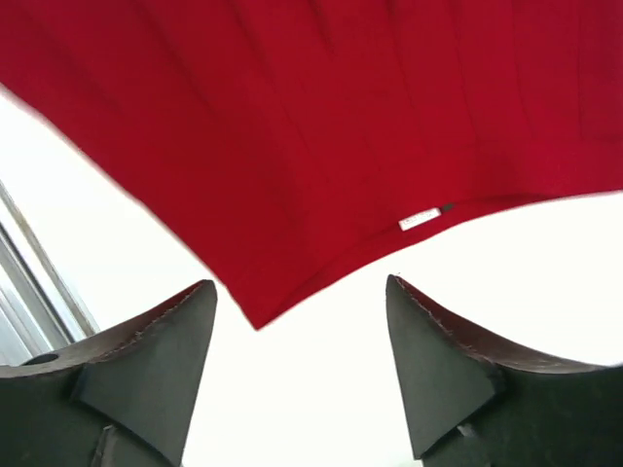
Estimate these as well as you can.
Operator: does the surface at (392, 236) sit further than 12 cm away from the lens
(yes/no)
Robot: Yes
